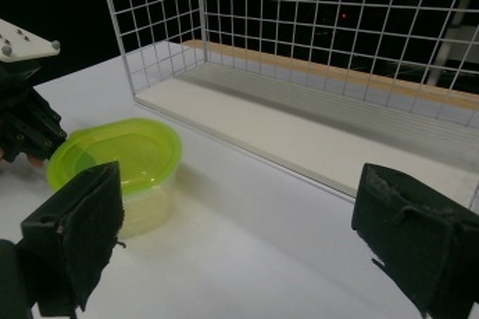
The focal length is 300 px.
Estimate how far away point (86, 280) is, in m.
0.072
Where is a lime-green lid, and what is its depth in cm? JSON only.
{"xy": [138, 142], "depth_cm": 29.9}
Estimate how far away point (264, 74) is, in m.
0.489
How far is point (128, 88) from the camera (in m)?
0.490
